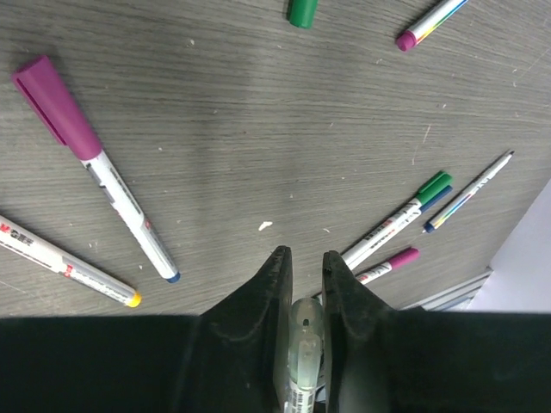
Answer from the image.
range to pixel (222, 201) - 22.9 cm.
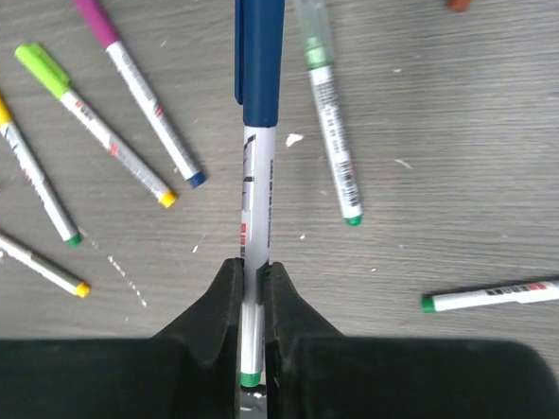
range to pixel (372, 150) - 23.9 cm.
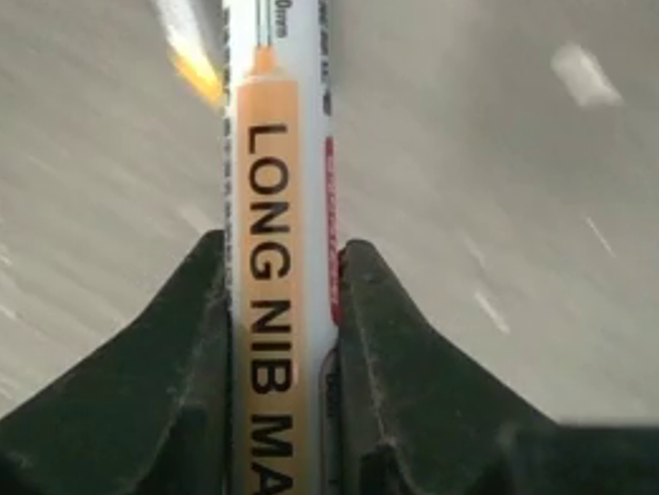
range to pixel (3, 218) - 31.9 cm.
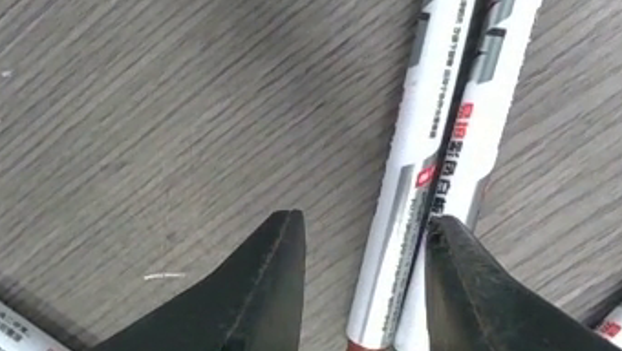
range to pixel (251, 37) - 16.8 cm.
